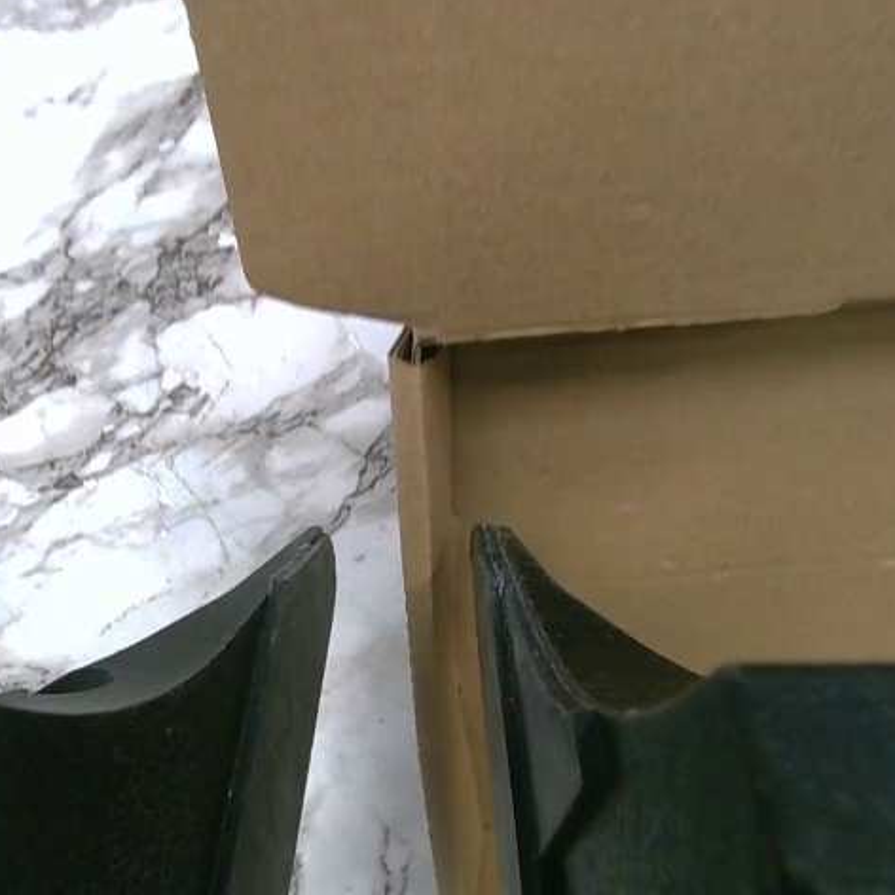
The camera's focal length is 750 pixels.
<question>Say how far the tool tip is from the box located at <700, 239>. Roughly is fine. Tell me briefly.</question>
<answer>Estimated at 8 cm.</answer>
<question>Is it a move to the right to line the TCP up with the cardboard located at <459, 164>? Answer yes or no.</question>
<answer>Yes.</answer>
